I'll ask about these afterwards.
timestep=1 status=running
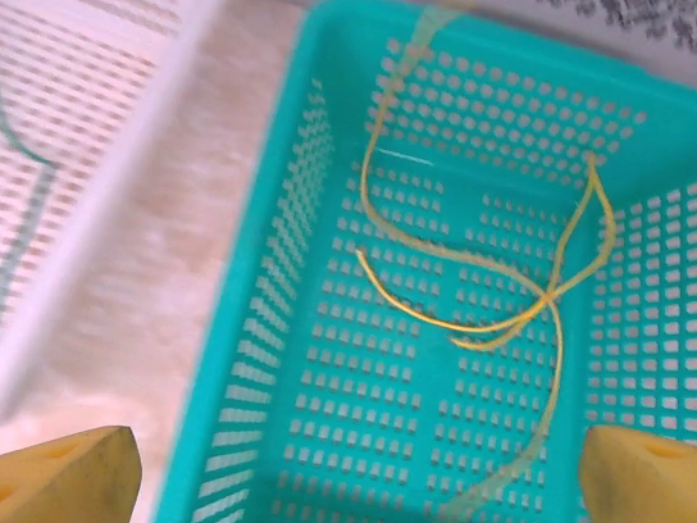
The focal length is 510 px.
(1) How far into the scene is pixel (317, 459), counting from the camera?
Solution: approx. 30.7 cm
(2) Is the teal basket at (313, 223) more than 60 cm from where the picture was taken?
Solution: no
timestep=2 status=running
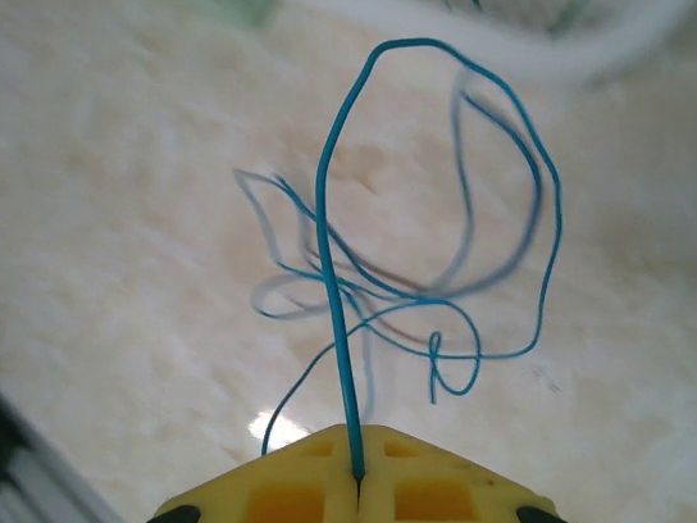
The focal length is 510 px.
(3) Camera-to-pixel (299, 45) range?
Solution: approx. 33.7 cm
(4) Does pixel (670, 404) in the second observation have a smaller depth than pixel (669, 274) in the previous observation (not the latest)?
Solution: yes
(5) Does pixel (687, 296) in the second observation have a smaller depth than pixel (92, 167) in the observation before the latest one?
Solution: yes
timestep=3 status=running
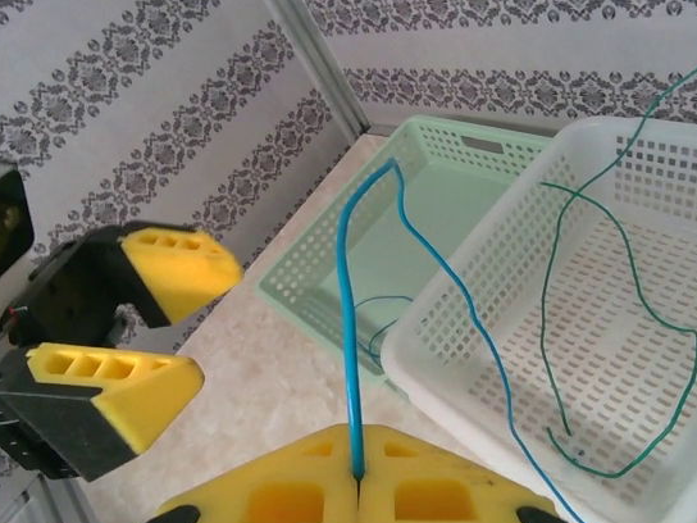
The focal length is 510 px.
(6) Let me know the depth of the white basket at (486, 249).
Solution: approx. 49.5 cm
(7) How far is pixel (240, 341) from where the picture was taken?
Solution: approx. 72.2 cm
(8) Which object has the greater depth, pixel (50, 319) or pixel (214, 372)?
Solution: pixel (214, 372)
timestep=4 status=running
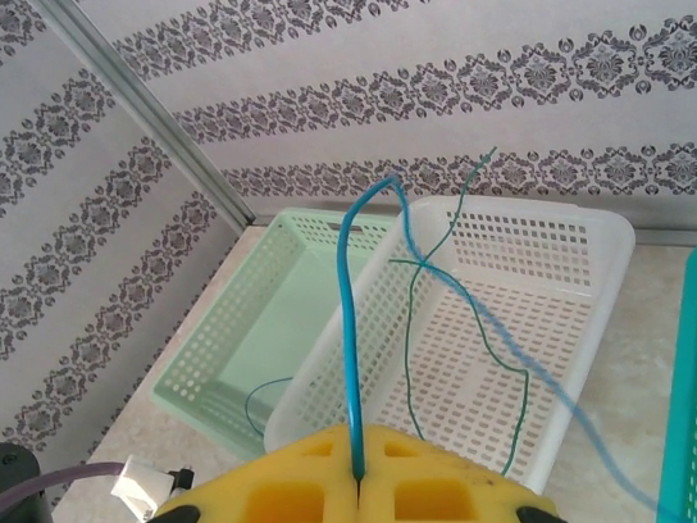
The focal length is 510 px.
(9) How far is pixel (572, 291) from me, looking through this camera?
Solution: approx. 54.6 cm
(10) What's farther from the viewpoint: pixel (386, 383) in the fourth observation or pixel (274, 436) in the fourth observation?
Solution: pixel (386, 383) in the fourth observation
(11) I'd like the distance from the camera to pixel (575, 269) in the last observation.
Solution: approx. 53.1 cm
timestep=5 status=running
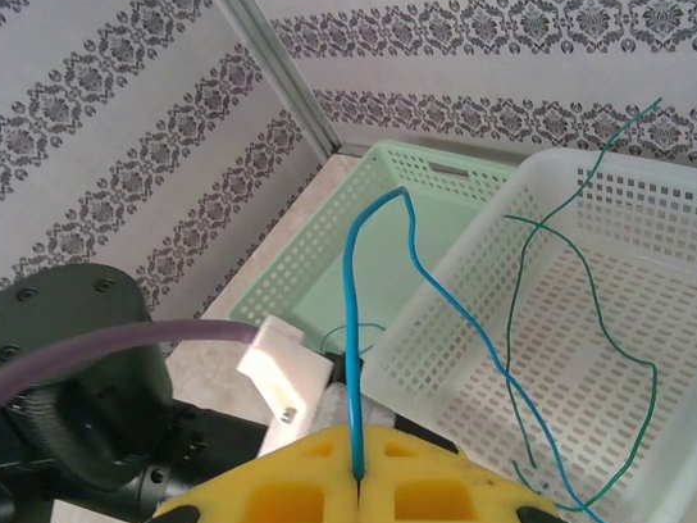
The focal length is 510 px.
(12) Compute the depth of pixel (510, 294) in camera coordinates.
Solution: approx. 54.8 cm
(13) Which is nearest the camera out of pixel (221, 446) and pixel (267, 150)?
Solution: pixel (221, 446)
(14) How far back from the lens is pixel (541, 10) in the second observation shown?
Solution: approx. 26.5 cm
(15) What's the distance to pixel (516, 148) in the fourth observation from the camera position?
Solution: approx. 58.3 cm
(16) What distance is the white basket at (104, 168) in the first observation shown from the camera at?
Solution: approx. 22.9 cm
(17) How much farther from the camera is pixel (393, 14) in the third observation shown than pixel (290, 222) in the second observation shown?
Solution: 37.2 cm
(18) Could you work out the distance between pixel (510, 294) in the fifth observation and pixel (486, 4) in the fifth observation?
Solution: approx. 31.0 cm
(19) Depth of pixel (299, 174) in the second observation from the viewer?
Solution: approx. 32.0 cm
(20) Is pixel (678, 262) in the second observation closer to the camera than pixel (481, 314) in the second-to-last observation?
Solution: yes
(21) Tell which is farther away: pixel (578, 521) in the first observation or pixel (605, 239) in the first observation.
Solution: pixel (605, 239) in the first observation
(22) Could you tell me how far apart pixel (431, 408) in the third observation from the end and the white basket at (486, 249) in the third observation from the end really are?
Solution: approx. 17.3 cm
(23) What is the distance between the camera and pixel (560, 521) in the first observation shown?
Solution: approx. 30.9 cm
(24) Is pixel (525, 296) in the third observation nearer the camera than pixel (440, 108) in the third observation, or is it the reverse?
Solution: pixel (525, 296) in the third observation
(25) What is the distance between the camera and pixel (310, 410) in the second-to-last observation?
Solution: approx. 52.8 cm
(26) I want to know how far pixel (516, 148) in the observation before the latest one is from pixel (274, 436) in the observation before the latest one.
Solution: approx. 41.5 cm
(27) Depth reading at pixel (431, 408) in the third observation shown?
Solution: approx. 40.5 cm
